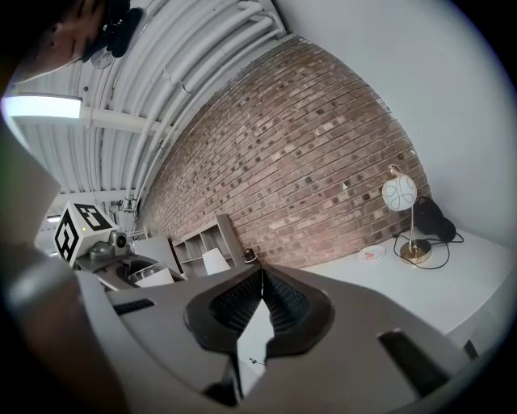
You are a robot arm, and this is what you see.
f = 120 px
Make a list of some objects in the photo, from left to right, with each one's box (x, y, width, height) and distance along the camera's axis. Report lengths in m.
- wooden shelf: [173, 214, 72, 63]; 1.042 m
- table lamp: [202, 248, 28, 27]; 0.718 m

